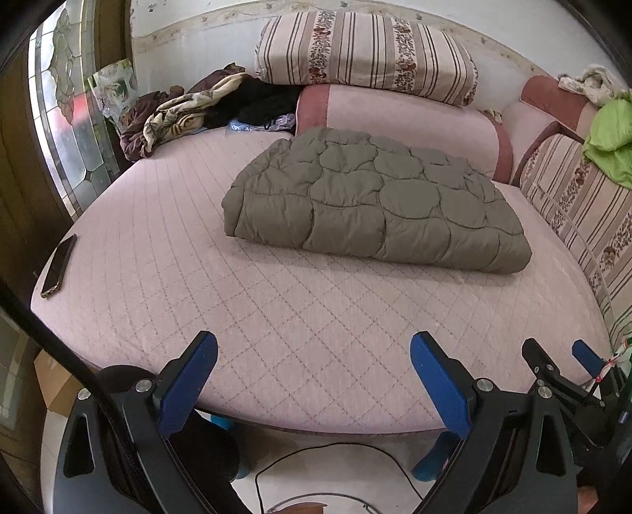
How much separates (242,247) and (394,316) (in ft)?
0.800

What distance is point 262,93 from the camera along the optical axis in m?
0.720

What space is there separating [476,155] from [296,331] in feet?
2.740

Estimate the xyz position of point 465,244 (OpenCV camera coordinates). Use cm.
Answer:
(21.8, -2.8, 30.3)

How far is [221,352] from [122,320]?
17.0 cm

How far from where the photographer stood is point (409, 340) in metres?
0.269

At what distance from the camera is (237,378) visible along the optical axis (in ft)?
0.772

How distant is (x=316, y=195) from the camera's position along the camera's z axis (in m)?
0.318

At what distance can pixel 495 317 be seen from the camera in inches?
11.46

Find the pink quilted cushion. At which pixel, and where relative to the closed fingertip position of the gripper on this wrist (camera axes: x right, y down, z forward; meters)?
(277, 316), offset (-0.046, 0.030, 0.155)

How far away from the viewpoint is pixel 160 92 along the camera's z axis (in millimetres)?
801

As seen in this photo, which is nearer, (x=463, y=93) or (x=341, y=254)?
(x=341, y=254)

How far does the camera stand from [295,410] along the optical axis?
22.2 cm

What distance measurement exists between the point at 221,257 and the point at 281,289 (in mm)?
113

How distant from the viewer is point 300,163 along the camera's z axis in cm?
37.3

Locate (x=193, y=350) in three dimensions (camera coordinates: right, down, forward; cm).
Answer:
(-5.2, 3.7, 8.9)

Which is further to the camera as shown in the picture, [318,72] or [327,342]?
[318,72]

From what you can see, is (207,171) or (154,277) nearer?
(154,277)
